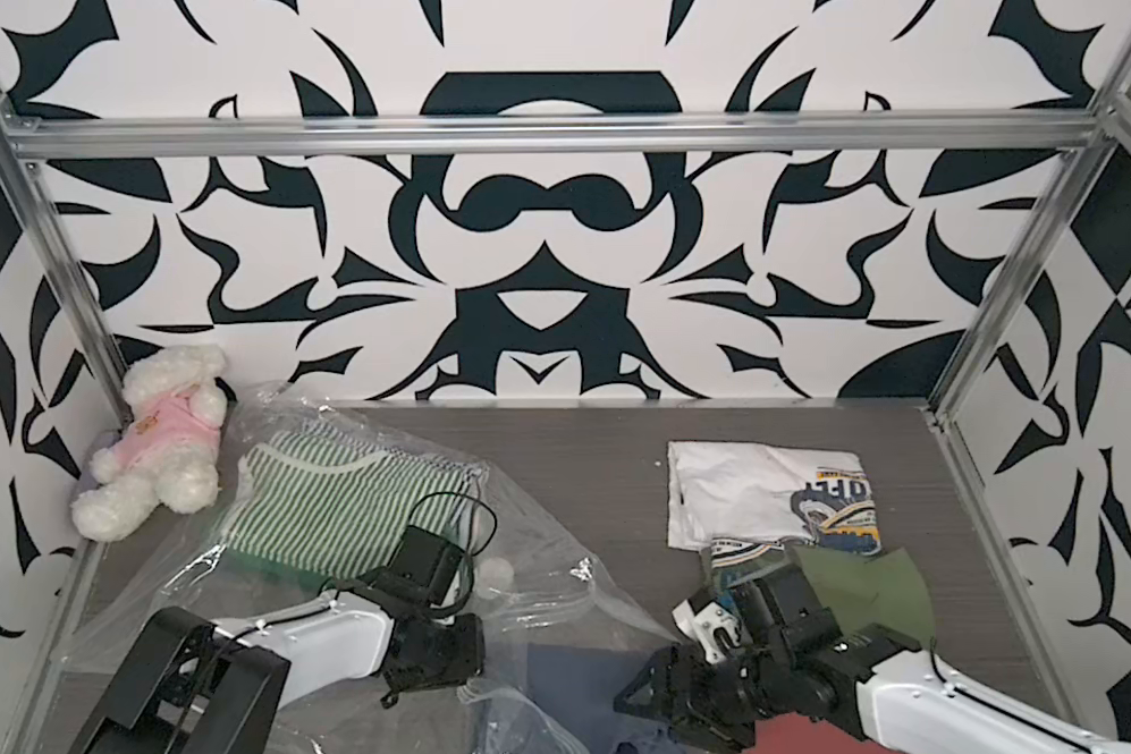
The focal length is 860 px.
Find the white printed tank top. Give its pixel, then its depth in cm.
(717, 491), 111.0 cm
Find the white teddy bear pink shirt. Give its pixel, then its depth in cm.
(168, 452), 104.4 cm
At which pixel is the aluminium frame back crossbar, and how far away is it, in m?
(550, 133), 0.976 m
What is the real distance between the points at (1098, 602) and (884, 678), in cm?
53.6
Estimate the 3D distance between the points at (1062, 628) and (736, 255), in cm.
59.9
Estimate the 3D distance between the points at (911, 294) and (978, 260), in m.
0.084
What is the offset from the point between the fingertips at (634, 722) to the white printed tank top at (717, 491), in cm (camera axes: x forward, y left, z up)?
27.1, -14.8, 22.6
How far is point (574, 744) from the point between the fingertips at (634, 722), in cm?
6.7
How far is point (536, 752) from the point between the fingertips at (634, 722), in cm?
10.4
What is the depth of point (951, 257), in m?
1.094
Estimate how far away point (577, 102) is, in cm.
94.1
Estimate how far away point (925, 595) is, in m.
0.976
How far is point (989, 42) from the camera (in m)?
0.891
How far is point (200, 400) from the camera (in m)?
1.075
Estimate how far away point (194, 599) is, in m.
0.946
